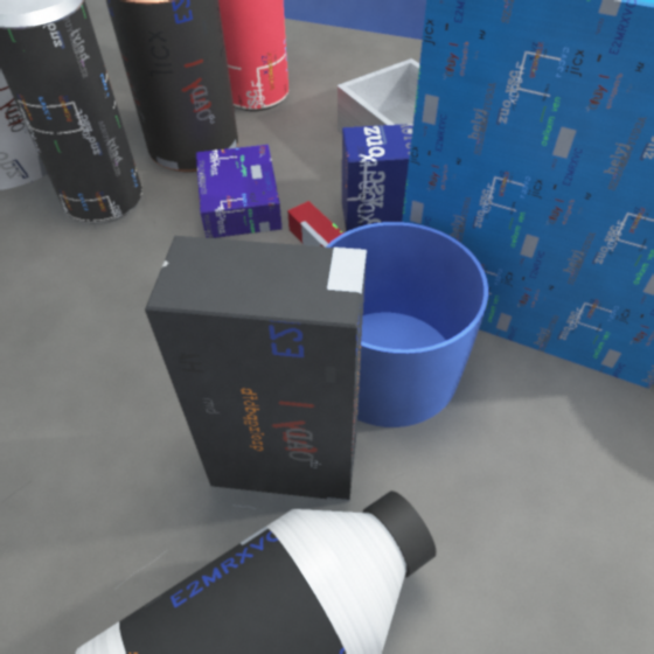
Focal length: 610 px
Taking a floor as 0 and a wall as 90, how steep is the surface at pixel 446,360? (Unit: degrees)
Around 89°
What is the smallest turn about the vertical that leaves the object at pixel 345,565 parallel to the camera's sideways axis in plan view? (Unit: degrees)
Around 34°
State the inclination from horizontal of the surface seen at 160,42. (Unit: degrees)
Around 90°
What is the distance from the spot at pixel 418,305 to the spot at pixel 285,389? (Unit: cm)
Around 15 cm
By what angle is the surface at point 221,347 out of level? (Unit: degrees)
Around 90°
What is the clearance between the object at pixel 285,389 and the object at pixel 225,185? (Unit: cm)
Around 14 cm
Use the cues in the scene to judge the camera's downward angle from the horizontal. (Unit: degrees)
Around 51°
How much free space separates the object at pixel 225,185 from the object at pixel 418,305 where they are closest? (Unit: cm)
Around 9 cm
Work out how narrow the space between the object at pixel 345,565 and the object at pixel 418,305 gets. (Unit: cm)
Around 5 cm
